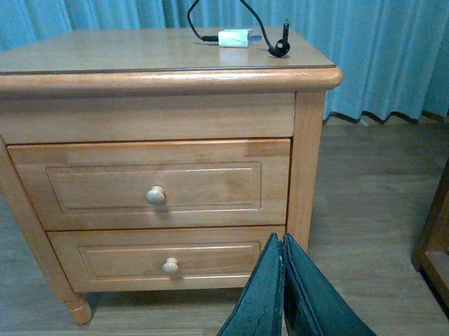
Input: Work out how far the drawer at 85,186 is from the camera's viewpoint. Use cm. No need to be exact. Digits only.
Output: 44
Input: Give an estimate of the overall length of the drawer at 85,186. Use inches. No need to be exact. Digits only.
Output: 15
